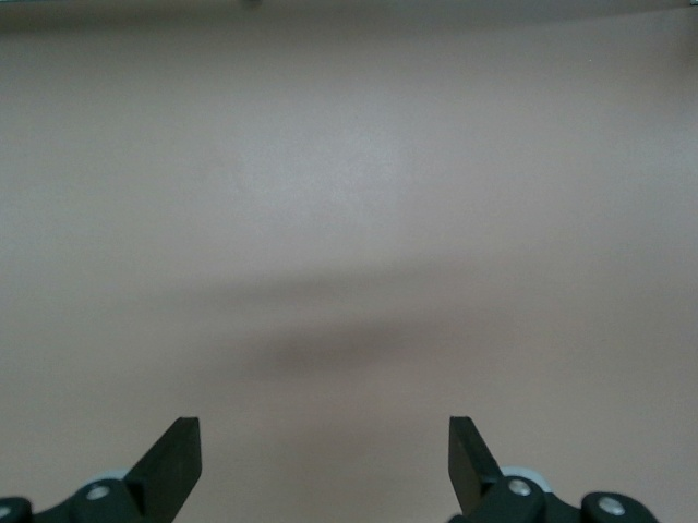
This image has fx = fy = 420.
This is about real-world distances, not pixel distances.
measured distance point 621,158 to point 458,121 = 20.3cm
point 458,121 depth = 49.2cm
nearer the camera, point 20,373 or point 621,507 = point 621,507
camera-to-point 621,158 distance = 50.4cm
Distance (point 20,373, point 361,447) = 42.5cm
